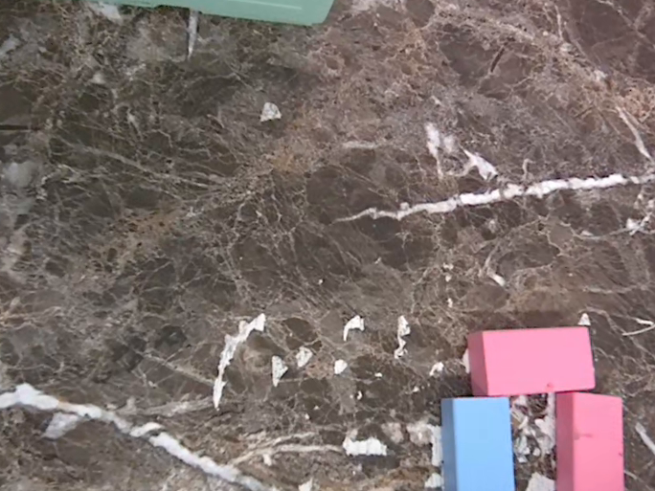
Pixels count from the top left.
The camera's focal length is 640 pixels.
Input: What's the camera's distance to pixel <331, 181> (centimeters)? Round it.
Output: It's about 31 cm away.
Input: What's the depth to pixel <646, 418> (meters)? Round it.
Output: Looks like 0.33 m.
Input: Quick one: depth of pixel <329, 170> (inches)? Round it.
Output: Close to 12 in.
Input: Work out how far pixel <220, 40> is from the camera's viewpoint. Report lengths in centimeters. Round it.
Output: Around 31 cm.
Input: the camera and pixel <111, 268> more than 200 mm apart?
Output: yes
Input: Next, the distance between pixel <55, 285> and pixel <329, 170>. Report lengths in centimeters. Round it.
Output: roughly 13 cm
